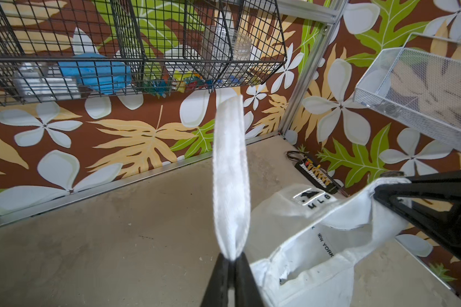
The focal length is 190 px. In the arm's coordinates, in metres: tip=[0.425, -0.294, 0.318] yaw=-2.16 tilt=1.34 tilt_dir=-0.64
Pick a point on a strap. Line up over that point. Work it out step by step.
Strap: pixel (231, 182)
Where the gripper would land: (233, 263)
Error right in the picture ≈ -0.009 m
Error up in the picture ≈ 0.016 m
Picture right, in the arm's axes = (cos(yaw), sin(yaw)) = (cos(-2.16), sin(-2.16)) = (-0.556, -0.831)
Picture up, in the arm's axes = (-sin(yaw), cos(yaw)) = (0.831, -0.556)
Move = error right × picture right + error up × picture up = -0.009 × (-0.556, -0.831) + 0.016 × (0.831, -0.556) = (0.018, -0.001) m
New position = tip + move = (0.425, -0.294) + (0.018, -0.001) = (0.443, -0.295) m
Length of the move = √(0.018² + (-0.001)²) = 0.018 m
Lined up before moving (within 0.02 m)? 0.018 < 0.02, so yes
